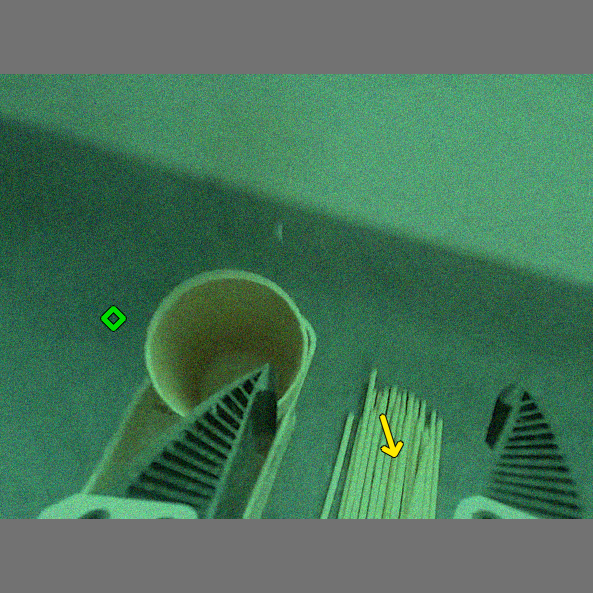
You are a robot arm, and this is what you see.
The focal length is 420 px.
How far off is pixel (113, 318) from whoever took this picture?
40.1 centimeters
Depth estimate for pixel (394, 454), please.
35.4 centimeters
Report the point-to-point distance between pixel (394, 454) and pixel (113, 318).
28.6 centimeters
